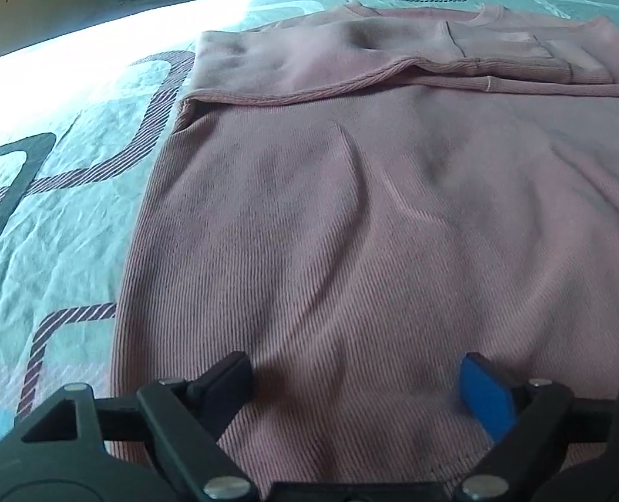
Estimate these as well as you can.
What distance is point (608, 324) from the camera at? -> 14.6 cm
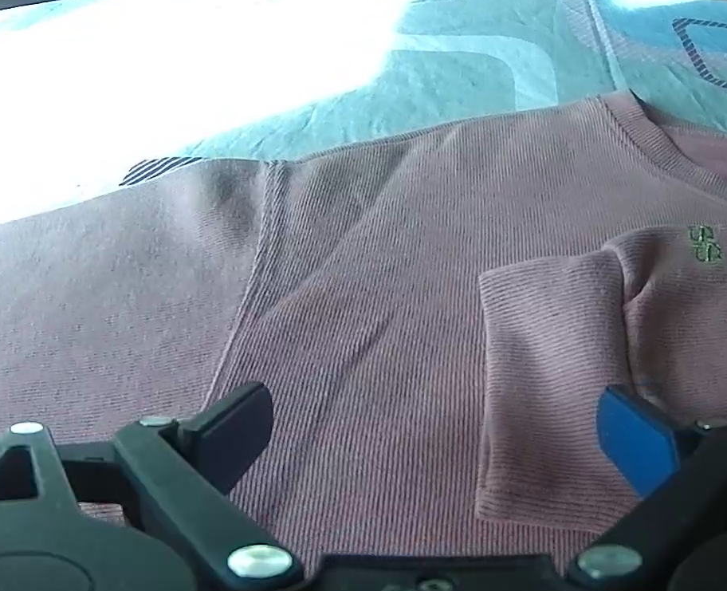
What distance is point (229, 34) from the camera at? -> 41.5 cm
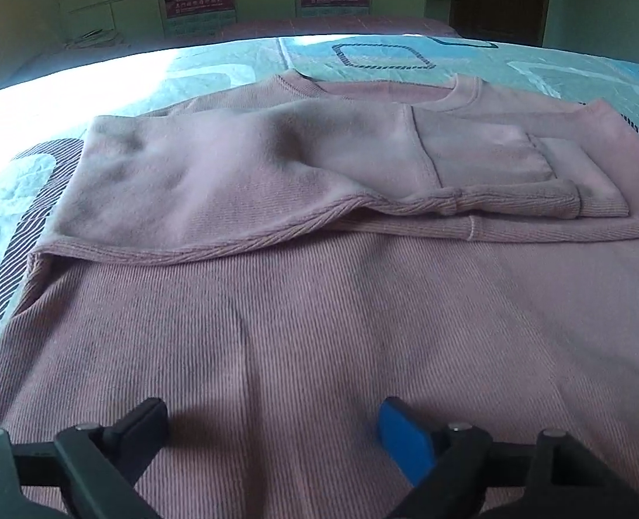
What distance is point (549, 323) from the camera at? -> 18.2 cm
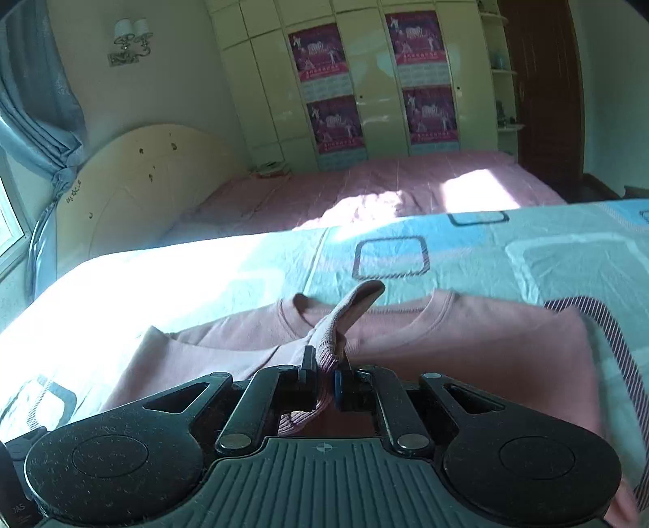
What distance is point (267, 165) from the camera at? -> 249.5 cm
